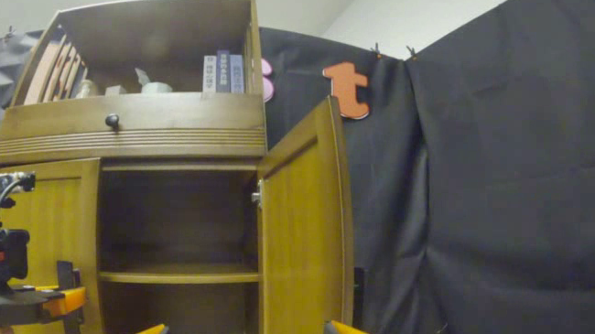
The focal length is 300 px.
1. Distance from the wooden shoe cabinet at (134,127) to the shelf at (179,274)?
31.0 cm.
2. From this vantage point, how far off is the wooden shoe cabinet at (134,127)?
46.7 cm.
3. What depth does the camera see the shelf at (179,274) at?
44.2 cm.
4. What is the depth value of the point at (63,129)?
42.1 cm.
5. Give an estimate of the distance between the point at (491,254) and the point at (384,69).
97.5 cm.
